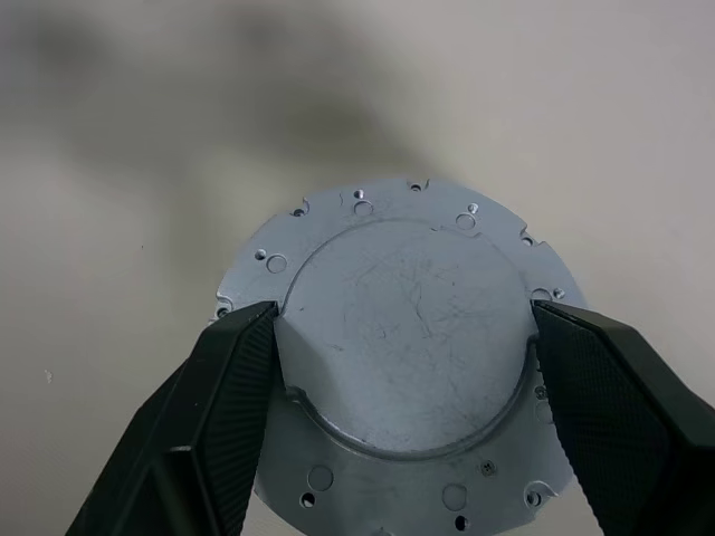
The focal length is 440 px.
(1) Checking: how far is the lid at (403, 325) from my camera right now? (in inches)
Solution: approximately 3.7 inches
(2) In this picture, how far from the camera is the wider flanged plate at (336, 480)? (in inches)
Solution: approximately 3.3 inches
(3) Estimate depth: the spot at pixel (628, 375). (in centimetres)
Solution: approximately 6.6 centimetres
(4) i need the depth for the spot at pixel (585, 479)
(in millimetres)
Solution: approximately 74 millimetres
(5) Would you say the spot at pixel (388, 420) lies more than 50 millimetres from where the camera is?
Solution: yes
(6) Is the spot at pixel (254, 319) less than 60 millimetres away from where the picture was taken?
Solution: no
